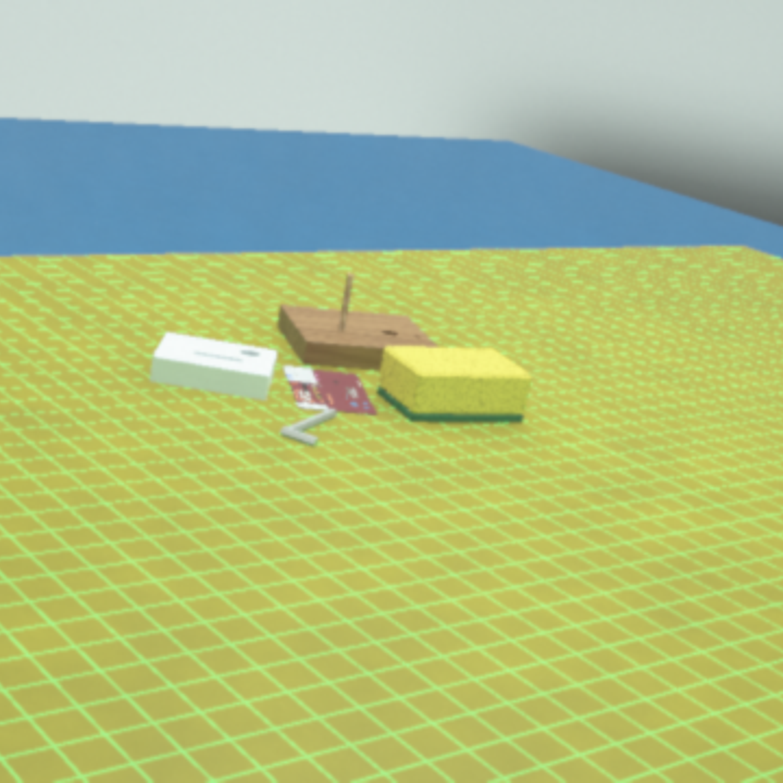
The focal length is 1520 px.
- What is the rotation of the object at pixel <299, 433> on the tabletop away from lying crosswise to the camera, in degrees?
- 63°.
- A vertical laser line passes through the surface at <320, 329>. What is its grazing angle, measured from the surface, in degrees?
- 90°.
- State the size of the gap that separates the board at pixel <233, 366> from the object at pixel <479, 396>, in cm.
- 7.3 centimeters.
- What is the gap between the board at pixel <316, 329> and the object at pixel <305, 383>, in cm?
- 1.1 centimeters.
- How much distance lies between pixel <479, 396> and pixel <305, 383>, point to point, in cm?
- 12.1 centimeters.
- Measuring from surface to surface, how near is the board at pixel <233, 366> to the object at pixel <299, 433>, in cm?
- 4.3 centimeters.
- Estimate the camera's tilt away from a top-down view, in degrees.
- 73°.
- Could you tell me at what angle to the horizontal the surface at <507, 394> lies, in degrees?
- 90°.
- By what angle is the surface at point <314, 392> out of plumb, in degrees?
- 90°.
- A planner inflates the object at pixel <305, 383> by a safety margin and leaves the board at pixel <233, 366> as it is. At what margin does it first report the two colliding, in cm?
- 0.9 centimeters.
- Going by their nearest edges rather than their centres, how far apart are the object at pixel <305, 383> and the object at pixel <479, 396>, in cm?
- 0.7 centimeters.
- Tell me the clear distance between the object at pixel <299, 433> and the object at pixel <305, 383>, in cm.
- 1.0 centimeters.
